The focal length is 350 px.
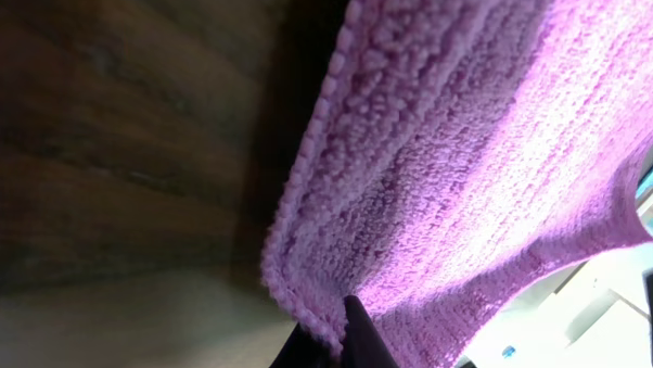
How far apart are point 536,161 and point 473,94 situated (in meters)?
0.065

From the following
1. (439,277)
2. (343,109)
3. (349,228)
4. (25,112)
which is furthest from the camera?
(439,277)

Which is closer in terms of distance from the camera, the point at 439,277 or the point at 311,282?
the point at 311,282

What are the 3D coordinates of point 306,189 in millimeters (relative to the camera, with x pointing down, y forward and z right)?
(1, 63, -4)

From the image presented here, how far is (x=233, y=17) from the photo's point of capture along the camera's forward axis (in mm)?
39

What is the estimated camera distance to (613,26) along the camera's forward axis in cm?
9.2

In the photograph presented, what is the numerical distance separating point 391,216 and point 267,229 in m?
0.034

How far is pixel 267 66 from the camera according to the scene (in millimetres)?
46

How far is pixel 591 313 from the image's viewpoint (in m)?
2.425

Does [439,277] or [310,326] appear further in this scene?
[439,277]

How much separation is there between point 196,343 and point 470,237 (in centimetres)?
9.9

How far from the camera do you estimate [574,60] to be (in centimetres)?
9.2

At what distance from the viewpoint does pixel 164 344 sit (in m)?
0.067

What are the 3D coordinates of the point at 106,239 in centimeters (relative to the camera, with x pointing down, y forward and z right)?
(0.7, 4.6, -2.9)

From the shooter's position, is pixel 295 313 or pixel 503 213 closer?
pixel 295 313

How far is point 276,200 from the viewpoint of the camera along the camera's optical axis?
6.2 cm

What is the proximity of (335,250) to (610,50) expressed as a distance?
0.099 meters

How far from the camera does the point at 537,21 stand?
72 millimetres

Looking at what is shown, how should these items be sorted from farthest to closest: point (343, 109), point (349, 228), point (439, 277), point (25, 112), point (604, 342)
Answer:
point (604, 342) → point (439, 277) → point (349, 228) → point (343, 109) → point (25, 112)

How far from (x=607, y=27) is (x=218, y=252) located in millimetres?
111

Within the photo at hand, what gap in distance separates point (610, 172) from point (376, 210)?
206mm

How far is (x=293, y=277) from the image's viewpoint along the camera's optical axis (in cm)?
7.5

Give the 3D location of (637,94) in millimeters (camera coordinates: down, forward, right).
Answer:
(-38, 146, 132)
